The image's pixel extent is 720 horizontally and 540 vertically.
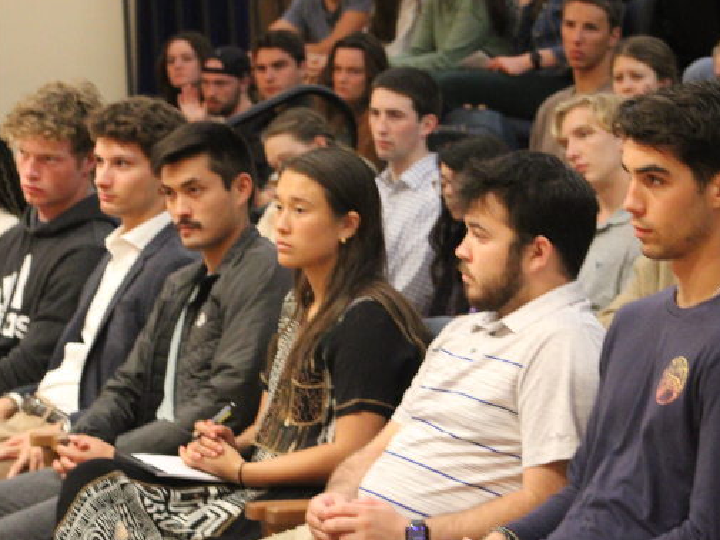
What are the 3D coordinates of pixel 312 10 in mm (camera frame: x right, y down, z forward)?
(-256, -1413, 12189)

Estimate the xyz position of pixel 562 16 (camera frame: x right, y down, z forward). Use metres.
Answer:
(0.86, -1.08, 9.53)

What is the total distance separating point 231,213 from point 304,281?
670mm

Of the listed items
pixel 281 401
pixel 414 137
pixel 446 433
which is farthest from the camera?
pixel 414 137

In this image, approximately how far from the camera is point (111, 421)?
531 centimetres

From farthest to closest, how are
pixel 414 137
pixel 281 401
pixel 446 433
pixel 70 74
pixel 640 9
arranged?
pixel 70 74 > pixel 640 9 > pixel 414 137 > pixel 281 401 > pixel 446 433

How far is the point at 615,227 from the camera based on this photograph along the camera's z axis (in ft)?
19.2

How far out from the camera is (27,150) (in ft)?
21.5

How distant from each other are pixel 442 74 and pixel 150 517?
5.96 m

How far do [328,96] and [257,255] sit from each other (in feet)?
11.5

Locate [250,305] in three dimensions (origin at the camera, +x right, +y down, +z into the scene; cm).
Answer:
(-25, 8, 502)

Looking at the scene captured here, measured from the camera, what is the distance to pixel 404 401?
13.1ft

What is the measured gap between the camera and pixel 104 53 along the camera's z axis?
13765 mm

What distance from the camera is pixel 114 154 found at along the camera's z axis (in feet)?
19.6

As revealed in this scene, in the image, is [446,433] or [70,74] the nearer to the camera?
[446,433]

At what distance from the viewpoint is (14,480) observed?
5.28 meters

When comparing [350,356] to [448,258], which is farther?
[448,258]

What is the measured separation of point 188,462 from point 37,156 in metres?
2.22

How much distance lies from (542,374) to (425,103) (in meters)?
4.43

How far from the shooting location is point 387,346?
13.8ft

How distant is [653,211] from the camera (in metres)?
3.06

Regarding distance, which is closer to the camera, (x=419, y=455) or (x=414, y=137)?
(x=419, y=455)
